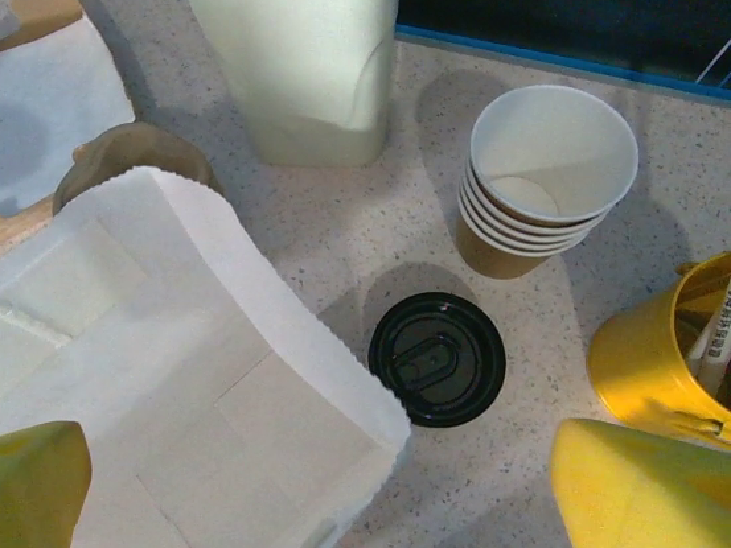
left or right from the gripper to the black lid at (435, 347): right
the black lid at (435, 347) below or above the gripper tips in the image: above
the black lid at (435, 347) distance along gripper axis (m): 0.228
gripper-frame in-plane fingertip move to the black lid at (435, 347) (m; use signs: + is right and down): (0.085, 0.147)
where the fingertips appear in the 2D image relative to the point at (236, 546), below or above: above
